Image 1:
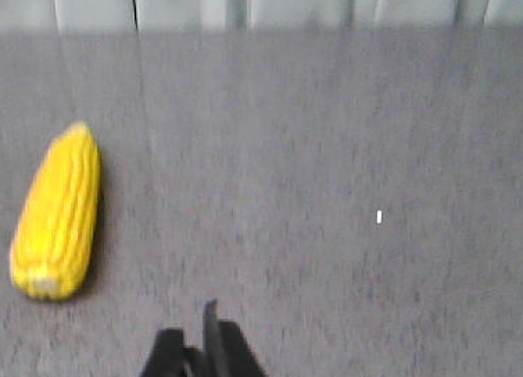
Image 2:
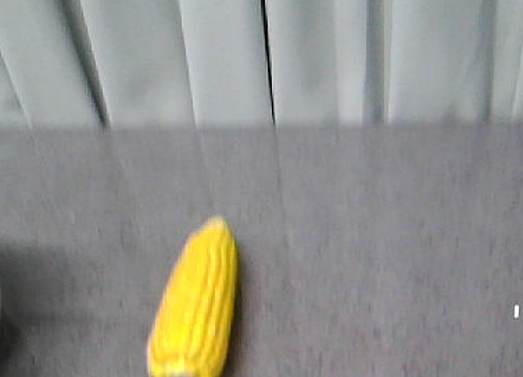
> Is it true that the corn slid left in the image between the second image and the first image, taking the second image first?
Yes.
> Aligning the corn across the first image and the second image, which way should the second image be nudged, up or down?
Up.
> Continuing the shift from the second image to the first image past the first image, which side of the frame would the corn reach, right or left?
Left.
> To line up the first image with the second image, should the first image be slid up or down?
Down.
